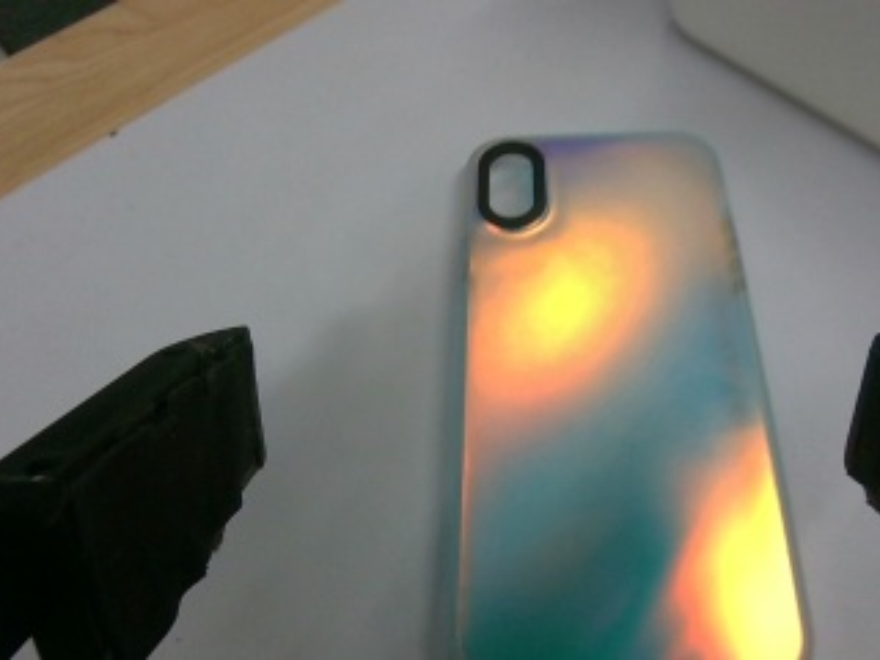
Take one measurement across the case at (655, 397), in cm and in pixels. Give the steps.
Physical size ≈ 7.5 cm
Edge pixels: (460, 397), (765, 397)
Apparent size = 765 - 460 = 305 px
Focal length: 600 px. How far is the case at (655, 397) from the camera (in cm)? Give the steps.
Distance = focal length · physical size / apparent size = 600 · 7.5 / 305 = 14.8 cm
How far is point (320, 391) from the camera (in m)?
0.15
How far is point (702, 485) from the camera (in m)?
0.14
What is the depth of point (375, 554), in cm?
13.6
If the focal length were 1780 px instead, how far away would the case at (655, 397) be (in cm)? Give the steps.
Distance = focal length · physical size / apparent size = 1780 · 7.5 / 305 = 43.8 cm
